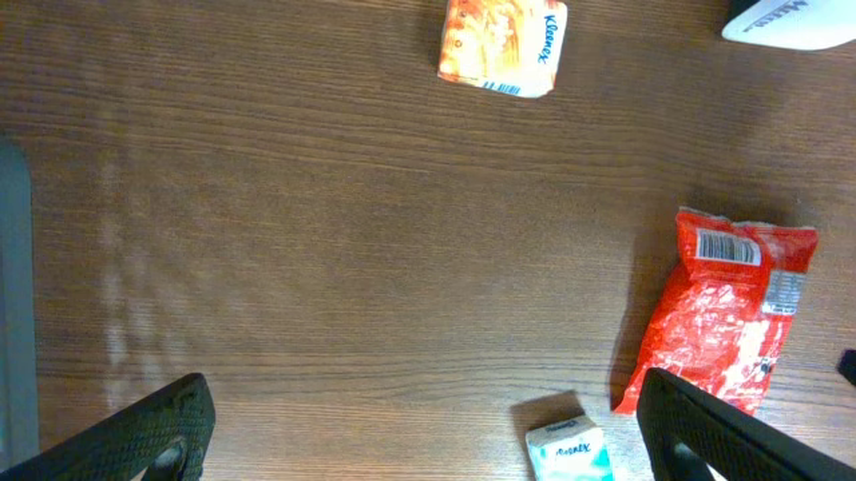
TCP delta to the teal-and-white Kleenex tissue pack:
0.100m right; 0.197m down; 0.144m forward
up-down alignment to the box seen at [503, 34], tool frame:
0.070m up
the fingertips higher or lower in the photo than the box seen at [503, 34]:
lower
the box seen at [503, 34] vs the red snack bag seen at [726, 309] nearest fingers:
the box
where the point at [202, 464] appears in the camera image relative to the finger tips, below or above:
below
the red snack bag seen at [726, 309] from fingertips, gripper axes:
0.207m right; 0.102m down; 0.178m forward
